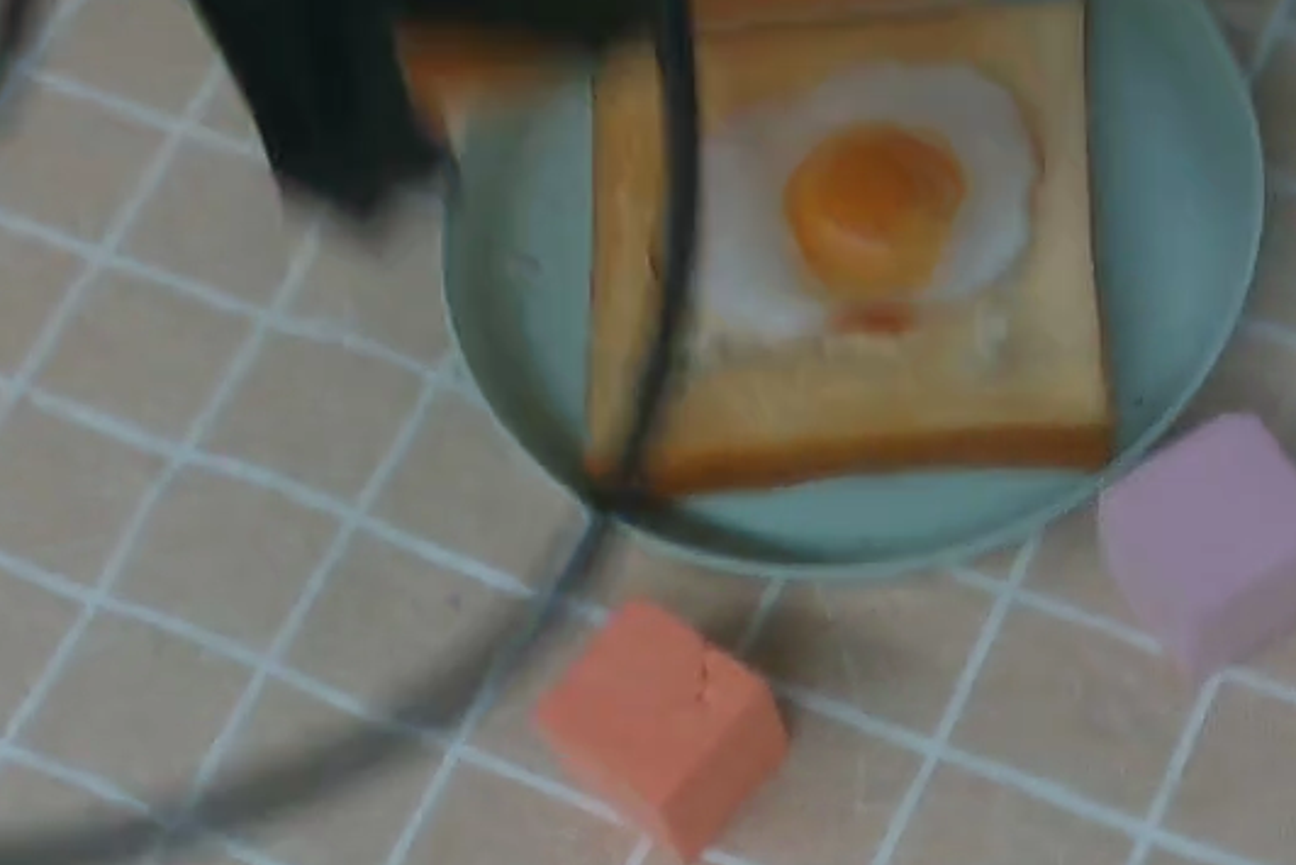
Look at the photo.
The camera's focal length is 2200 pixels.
In a mirror-image copy of this photo, is the orange-red cube located at (666, 722) to the left or right of the fried egg located at (868, 208)?
Options: left | right
Answer: right
In a photo editor, should I drag the fried egg located at (868, 208) left or right to bring it horizontally closer to the orange-red cube located at (666, 722)?
Options: right | left
Answer: left
Which direction, right or left, would a camera pan that heads away from the pink cube located at (1214, 534)?
Options: right | left
Answer: left
If rows were numbered upward starting from the bottom edge, which of the pink cube located at (1214, 534) or the fried egg located at (868, 208) would be in a higher-numbered row?
Options: the fried egg | the pink cube
Answer: the fried egg
